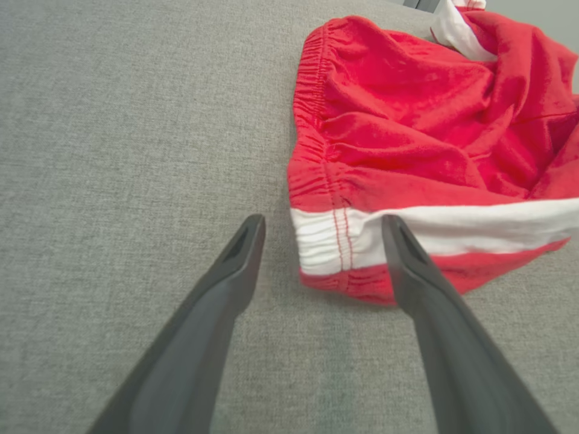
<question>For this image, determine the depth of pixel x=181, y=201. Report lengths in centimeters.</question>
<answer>14.7</answer>
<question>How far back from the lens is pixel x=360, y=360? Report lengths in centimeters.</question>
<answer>13.0</answer>
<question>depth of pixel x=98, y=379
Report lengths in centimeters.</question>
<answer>11.4</answer>
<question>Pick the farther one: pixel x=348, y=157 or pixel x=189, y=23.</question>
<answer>pixel x=189, y=23</answer>
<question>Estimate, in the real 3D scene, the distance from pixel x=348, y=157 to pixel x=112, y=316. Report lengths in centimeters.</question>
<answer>12.4</answer>
